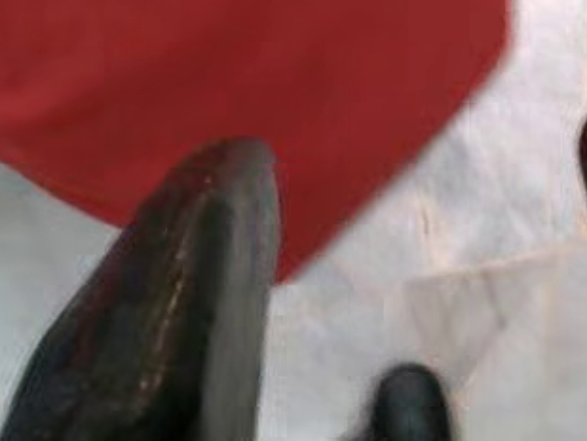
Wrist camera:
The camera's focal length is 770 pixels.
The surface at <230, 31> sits 44.6 cm from the camera.
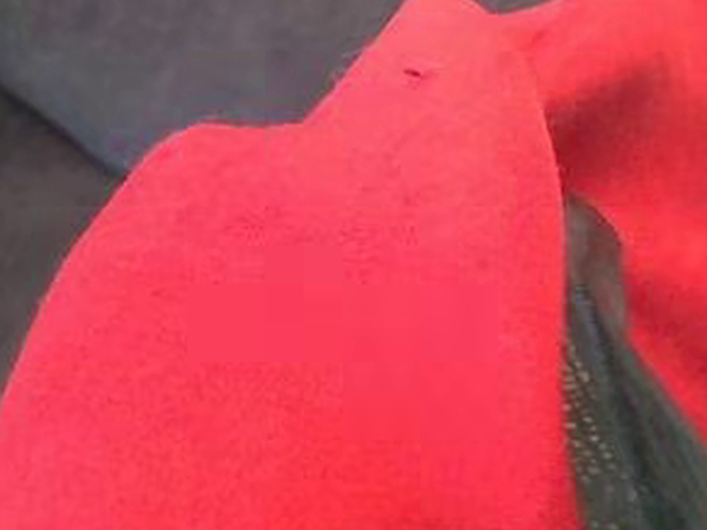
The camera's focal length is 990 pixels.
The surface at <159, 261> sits 6.9 cm from the camera.
